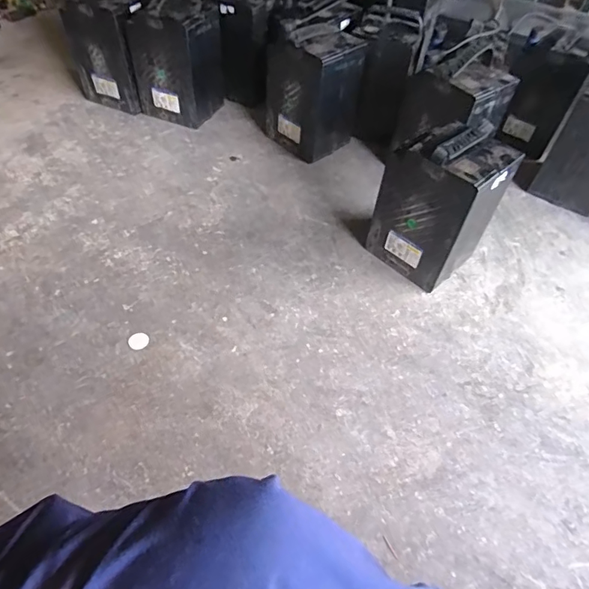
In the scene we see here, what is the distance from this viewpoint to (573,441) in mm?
716

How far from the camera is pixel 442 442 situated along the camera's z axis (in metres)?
0.706

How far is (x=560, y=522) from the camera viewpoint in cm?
63.9

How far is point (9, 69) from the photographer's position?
1349mm

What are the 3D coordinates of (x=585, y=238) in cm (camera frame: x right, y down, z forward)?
(67.0, -12.9, 102.9)

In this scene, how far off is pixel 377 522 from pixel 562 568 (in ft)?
0.821

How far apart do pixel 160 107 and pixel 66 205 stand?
39.5 centimetres

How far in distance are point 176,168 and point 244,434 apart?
69.7 cm

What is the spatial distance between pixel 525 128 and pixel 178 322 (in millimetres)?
1025

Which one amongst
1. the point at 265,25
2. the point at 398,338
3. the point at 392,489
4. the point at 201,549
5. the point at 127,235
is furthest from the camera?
the point at 265,25

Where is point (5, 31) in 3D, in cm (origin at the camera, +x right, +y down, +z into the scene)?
(-97.0, -88.2, 149.6)

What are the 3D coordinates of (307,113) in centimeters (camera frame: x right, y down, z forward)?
(3.2, -43.3, 107.0)

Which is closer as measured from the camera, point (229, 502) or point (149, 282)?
point (229, 502)

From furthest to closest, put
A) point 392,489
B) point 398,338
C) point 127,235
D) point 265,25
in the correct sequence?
point 265,25 → point 127,235 → point 398,338 → point 392,489

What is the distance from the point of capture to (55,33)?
156.8 cm

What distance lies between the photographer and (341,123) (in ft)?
3.708

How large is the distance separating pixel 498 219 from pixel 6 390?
104.7cm

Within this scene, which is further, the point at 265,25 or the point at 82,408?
the point at 265,25

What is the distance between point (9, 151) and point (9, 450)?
2.610 feet

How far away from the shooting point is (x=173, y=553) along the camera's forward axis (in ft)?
0.945

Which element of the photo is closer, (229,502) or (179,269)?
(229,502)

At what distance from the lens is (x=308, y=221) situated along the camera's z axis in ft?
3.321

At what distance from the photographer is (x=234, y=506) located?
309 millimetres
